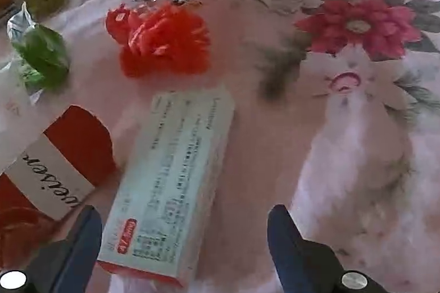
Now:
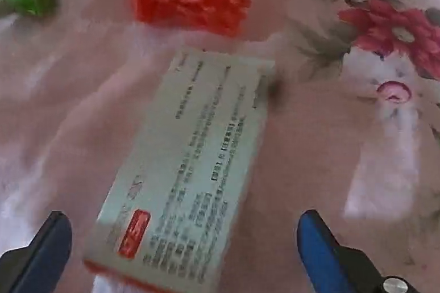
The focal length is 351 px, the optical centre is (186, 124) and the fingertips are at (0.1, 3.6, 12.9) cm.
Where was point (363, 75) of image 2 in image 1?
[317, 75]
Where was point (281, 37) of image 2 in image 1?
[242, 61]
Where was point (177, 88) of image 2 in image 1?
[152, 126]
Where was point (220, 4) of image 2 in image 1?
[184, 49]
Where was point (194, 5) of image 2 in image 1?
[164, 56]
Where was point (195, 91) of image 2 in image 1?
[166, 125]
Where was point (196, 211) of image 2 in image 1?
[167, 213]
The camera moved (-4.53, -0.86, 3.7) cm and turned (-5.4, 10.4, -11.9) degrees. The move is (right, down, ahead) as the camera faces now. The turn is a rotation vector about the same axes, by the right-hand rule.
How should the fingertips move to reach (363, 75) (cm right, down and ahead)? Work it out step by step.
In image 1: (317, 75)
Lens distortion: too large to triangulate
Depth ≈ 16.4 cm
Right of the camera ≈ 9.2 cm
Down from the camera ≈ -2.5 cm
From the fingertips = (right, down, depth) - fingertips = (9.2, -2.5, 16.4) - (0.1, 3.6, 12.9) = (9.1, -6.1, 3.5) cm
Would closing now pinch that exact spot? no
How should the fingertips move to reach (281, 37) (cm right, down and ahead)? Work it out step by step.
In image 1: (242, 61)
Lens distortion: small
Without the rotation = (242, 61) rotated by (5.4, -10.4, 11.9) degrees = (194, 34)
Shift in x = 194 - 281 = -87 px
Pixels from centre = 194 - 186 = 8 px
Depth = (focal length · move right - pixels from centre · move ahead) / shift = (351 · (-4.53) - 8 · 3.7) / (-87) = (-1590.03 - 29.6) / (-87) = -1619.63 / (-87) = 18.6 cm
Right of the camera ≈ 5.3 cm
Down from the camera ≈ -4.8 cm
From the fingertips = (right, down, depth) - fingertips = (5.3, -4.8, 18.6) - (0.1, 3.6, 12.9) = (5.2, -8.4, 5.7) cm
Would closing now pinch that exact spot? no
